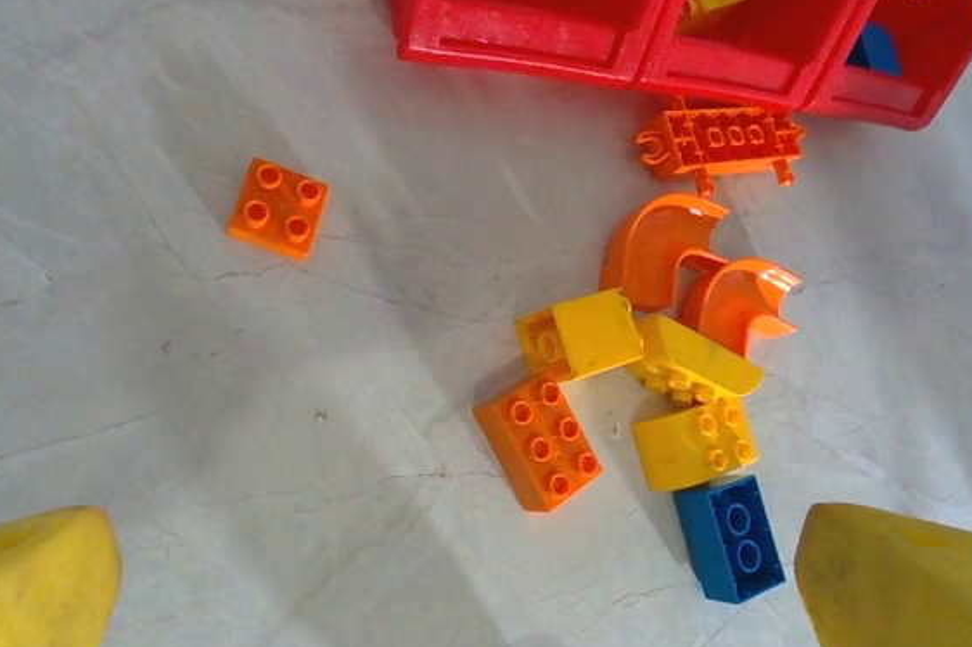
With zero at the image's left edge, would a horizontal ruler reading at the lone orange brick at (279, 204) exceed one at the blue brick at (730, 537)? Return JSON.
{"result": "no"}
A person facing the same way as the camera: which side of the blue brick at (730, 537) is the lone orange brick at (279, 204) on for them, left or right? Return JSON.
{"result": "left"}
